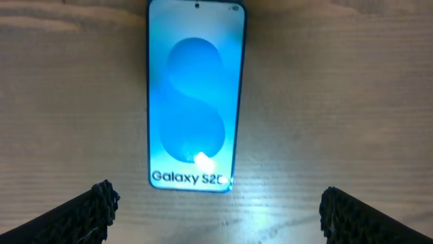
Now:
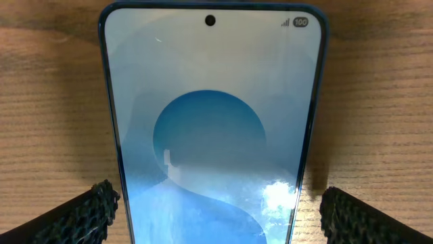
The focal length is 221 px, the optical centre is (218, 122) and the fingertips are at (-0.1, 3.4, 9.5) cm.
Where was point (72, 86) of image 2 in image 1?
[126, 37]
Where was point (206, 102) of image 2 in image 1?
[193, 44]
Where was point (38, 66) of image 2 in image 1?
[110, 26]
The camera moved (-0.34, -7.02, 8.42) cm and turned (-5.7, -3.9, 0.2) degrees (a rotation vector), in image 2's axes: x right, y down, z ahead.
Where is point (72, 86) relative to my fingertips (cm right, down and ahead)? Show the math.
In image 1: (126, 37)
Lens distortion: small
Corrected for the turn = (126, 37) rotated by (5.7, 3.9, -0.2) degrees = (139, 14)
Parallax in y = 14 - 86 = -72 px
Pixels from centre = 14 - 122 = -108 px
Depth = (focal length * move down - pixels from centre * move ahead) / parallax = (221 * (-7.02) - (-108) * 8.42) / (-72) = (-1551.42 - (-909.36)) / (-72) = -642.06 / (-72) = 8.9 cm
Right of the camera = (x - centre x) * depth / focal length = (72 - 218) * 8.9 / 221 = -5.9 cm
Down from the camera = (y - centre y) * depth / focal length = (86 - 122) * 8.9 / 221 = -1.4 cm
From the fingertips = (right, down, depth) - fingertips = (-5.9, -1.4, 8.9) - (-0.1, 3.4, 9.5) = (-5.8, -4.8, -0.6) cm
Would the fingertips close on that exact spot? no
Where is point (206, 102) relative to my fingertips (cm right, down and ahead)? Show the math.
In image 1: (193, 44)
Lens distortion: small
Corrected for the turn = (193, 44) rotated by (5.7, 3.9, -0.2) degrees = (207, 19)
Parallax in y = 19 - 102 = -83 px
Pixels from centre = 19 - 122 = -103 px
Depth = (focal length * move down - pixels from centre * move ahead) / parallax = (221 * (-7.02) - (-103) * 8.42) / (-83) = (-1551.42 - (-867.26)) / (-83) = -684.16 / (-83) = 8.2 cm
Right of the camera = (x - centre x) * depth / focal length = (206 - 218) * 8.2 / 221 = -0.4 cm
Down from the camera = (y - centre y) * depth / focal length = (102 - 122) * 8.2 / 221 = -0.7 cm
From the fingertips = (right, down, depth) - fingertips = (-0.4, -0.7, 8.2) - (-0.1, 3.4, 9.5) = (-0.3, -4.1, -1.3) cm
Would the fingertips close on that exact spot? no
